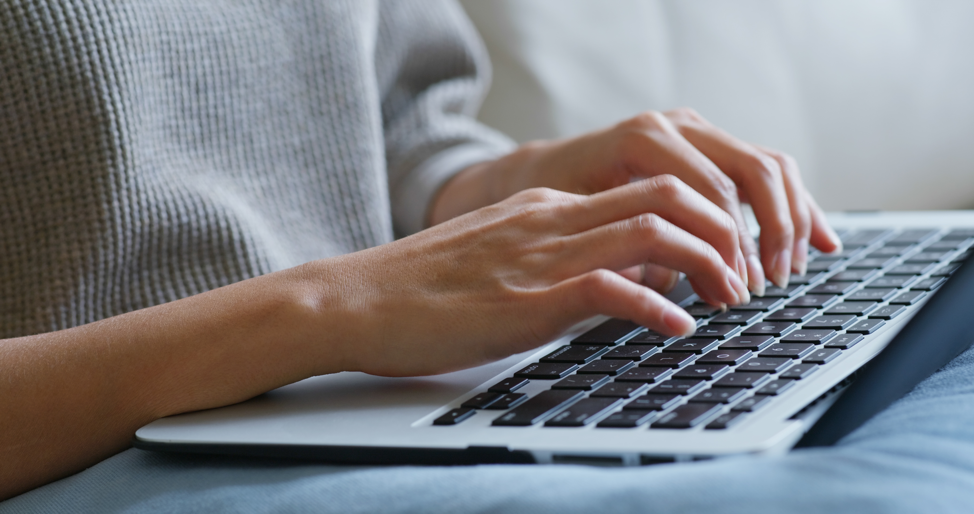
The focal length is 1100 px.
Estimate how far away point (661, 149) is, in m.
0.526
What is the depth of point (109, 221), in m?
0.525
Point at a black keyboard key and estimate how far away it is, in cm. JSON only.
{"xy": [539, 408], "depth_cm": 36.4}
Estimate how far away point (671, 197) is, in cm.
42.3
